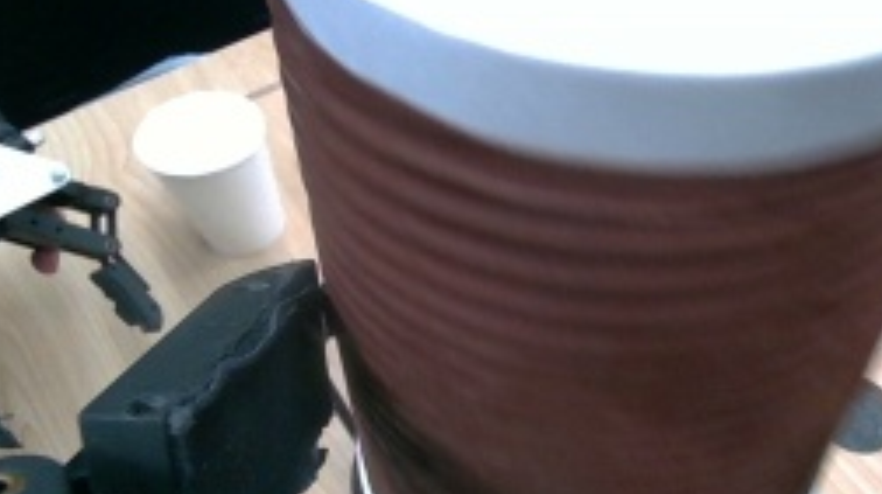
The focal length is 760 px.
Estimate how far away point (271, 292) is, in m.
0.08
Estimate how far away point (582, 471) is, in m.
0.09
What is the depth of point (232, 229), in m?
0.49
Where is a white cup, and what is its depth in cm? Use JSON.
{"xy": [201, 148], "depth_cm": 45.9}
